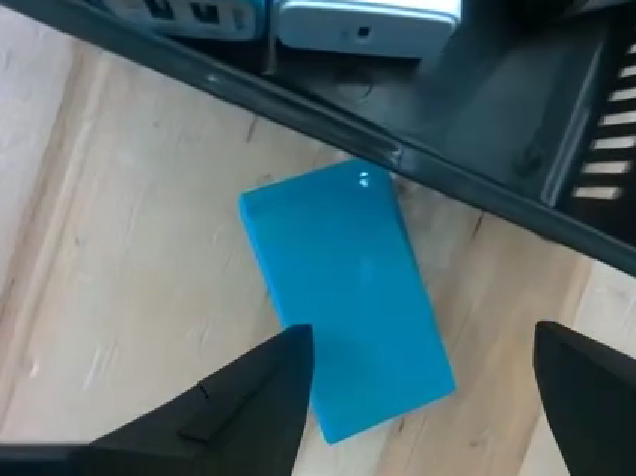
[INFO] left or right from the gripper to the teal block seen at (347, 312): left
[INFO] wrist image vertical delta from the gripper's centerline to the teal block seen at (347, 312): up 0.4 cm
[INFO] forward reach from fingertips to the teal block seen at (347, 312): 0.6 cm
